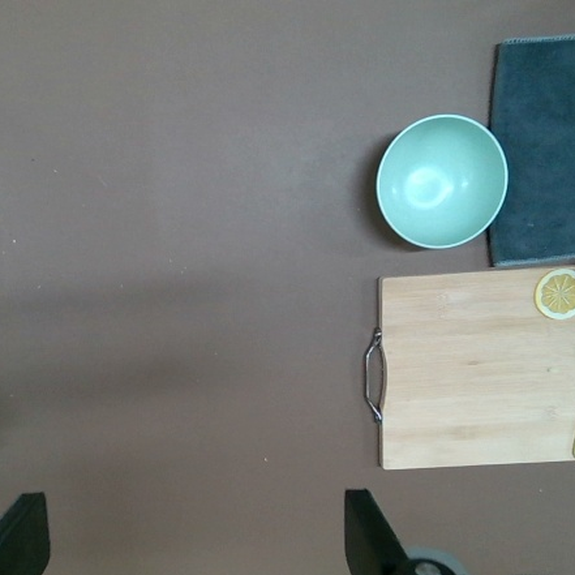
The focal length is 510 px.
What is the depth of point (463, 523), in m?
0.63
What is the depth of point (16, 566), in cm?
12.6
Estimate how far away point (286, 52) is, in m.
0.54
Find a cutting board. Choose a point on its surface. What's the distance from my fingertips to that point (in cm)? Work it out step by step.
Where the fingertips would meet: at (197, 498), depth: about 16.4 cm
Cutting board: at (486, 374), depth: about 58.7 cm
Ahead = object depth - fingertip depth = 58.7 - 16.4 = 42.3 cm
Right of the fingertips: about 31.0 cm
Down from the fingertips: about 1.0 cm
Total distance = sqrt(ahead^2 + right^2 + down^2) = sqrt(42.3^2 + 31.0^2 + 1.0^2) = 52.5 cm
